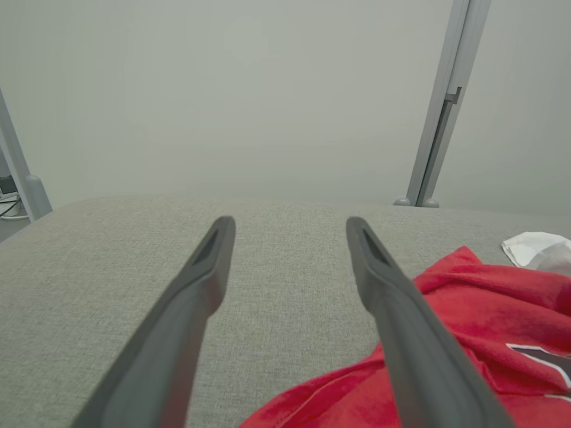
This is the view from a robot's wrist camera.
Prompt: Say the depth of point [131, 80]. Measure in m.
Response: Estimated at 0.621 metres.

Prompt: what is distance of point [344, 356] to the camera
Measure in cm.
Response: Depth: 19.9 centimetres.

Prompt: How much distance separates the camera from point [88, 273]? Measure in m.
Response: The camera is 0.275 metres from point [88, 273].

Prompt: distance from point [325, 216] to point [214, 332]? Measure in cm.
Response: I'd say 20.7 centimetres.

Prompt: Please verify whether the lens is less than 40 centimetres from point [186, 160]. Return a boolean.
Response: false

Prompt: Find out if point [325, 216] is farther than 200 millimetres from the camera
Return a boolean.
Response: true

